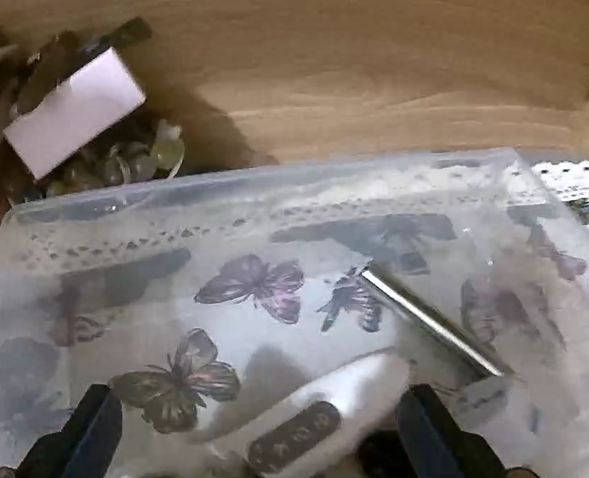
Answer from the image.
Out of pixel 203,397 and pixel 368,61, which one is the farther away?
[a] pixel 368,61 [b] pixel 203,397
[a] pixel 368,61
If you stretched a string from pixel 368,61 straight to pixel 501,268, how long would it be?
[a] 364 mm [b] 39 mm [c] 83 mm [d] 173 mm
[d] 173 mm
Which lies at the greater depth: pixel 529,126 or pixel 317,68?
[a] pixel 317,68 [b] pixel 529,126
[b] pixel 529,126
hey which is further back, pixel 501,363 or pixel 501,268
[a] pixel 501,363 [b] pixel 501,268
[b] pixel 501,268
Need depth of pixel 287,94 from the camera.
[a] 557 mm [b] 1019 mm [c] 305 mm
[c] 305 mm
